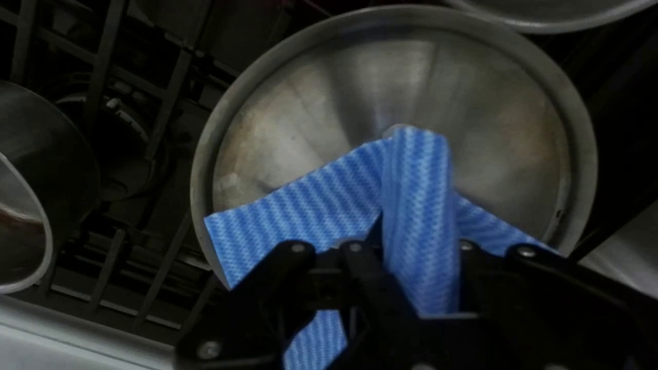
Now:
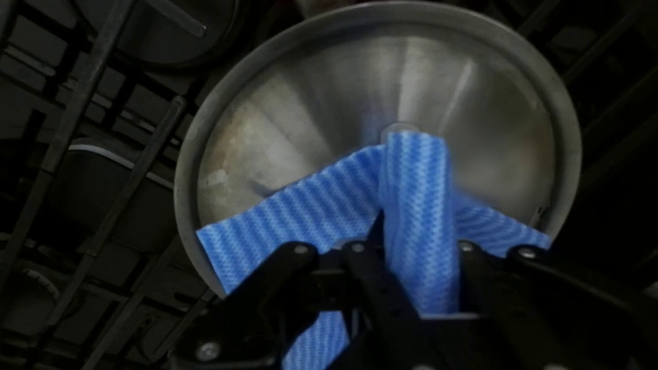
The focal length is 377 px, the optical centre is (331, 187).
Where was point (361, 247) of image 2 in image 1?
on the gripper
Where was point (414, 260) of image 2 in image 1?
moved
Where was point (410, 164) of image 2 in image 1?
moved
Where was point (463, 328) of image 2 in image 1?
on the gripper
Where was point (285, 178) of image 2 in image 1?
moved
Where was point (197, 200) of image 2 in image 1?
moved
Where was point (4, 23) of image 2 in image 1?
out of view
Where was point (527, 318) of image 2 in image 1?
on the gripper
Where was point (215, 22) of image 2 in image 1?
out of view
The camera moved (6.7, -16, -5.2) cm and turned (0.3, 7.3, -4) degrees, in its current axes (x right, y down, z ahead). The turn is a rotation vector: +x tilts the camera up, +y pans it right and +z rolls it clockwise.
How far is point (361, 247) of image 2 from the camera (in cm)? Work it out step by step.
Match in image 1: it moves with the camera, so can't triangulate
Depth by eye ≈ 12.7 cm
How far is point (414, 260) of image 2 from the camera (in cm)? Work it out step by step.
Match in image 1: it moved, so can't triangulate
Depth by eye ≈ 12.9 cm
